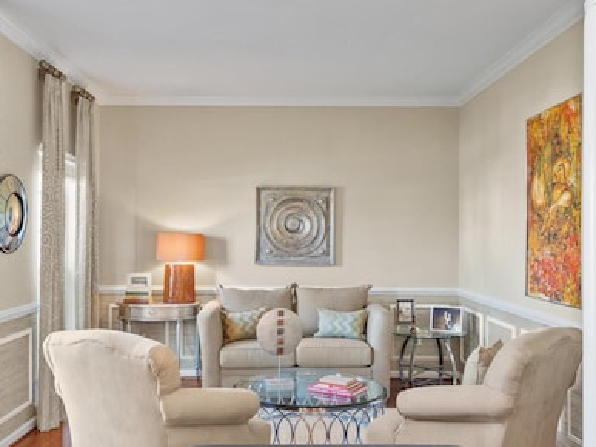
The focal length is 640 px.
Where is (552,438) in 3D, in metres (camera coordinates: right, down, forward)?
(1.32, 1.12, 3.33)

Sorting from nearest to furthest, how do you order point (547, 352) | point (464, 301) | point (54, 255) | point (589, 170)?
point (589, 170) < point (547, 352) < point (54, 255) < point (464, 301)

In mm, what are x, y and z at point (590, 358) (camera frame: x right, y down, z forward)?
(1028, 474, 2254)

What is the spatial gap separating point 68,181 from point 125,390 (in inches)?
126

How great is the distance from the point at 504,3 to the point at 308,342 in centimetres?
316

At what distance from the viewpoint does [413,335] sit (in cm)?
575

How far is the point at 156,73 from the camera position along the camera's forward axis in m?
5.56

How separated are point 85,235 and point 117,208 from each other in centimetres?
92

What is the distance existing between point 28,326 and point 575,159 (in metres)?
3.90

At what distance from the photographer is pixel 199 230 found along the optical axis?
21.7 ft

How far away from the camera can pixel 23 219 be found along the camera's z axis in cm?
452

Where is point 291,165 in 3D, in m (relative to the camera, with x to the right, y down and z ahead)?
(-0.07, -0.60, 6.62)

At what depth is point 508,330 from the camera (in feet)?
16.7

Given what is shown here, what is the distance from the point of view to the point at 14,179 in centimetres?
436

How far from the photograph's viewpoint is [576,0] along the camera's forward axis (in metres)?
3.88

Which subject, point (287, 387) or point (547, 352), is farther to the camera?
point (287, 387)

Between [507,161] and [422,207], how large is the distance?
1.53 m

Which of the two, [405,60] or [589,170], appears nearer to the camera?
[589,170]

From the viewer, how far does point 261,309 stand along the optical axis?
5924 millimetres

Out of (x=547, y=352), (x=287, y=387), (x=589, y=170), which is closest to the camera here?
(x=589, y=170)

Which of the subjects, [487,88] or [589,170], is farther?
[487,88]

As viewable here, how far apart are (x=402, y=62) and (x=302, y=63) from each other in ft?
2.67

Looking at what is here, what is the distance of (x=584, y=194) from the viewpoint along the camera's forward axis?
2.31 metres
